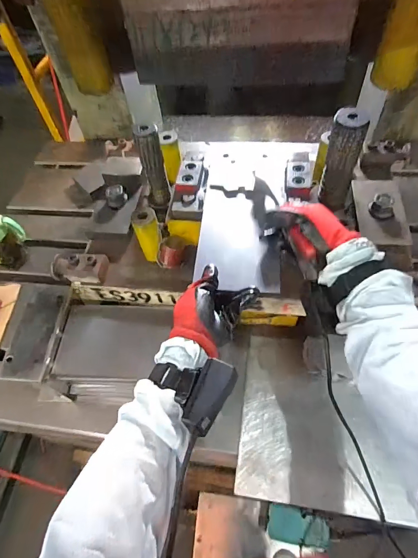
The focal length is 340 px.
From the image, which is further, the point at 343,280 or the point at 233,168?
the point at 233,168

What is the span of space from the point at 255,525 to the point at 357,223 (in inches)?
42.36

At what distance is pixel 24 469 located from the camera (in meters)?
1.48

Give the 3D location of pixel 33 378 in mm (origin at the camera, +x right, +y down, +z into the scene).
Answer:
(-266, 150, 521)

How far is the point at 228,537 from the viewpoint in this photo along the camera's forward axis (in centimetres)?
115.3

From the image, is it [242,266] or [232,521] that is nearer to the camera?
[242,266]

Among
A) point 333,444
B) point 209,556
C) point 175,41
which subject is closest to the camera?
point 175,41

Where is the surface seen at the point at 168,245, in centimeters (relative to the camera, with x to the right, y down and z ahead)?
(-6.8, -5.7, 57.9)

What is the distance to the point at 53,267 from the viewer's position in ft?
1.96

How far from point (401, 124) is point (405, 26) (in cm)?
71.7

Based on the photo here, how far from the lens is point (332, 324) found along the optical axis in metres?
0.39

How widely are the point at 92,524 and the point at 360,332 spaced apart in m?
0.29

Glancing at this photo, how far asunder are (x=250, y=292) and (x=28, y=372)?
35.9 centimetres

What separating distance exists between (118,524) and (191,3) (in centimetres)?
45.9

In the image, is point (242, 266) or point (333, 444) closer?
point (242, 266)

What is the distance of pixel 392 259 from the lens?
0.57 metres

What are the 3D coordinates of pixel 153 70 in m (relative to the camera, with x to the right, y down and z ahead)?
(-0.062, -0.230, 0.379)

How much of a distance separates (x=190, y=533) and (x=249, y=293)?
112.4 centimetres

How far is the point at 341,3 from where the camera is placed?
308 millimetres

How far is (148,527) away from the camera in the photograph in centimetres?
28.9

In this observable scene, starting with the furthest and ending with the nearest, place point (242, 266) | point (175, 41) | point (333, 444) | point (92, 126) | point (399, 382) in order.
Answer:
point (92, 126) > point (333, 444) > point (242, 266) > point (175, 41) > point (399, 382)

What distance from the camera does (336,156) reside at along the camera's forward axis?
49.9 centimetres

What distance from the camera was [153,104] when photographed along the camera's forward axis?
1172 millimetres
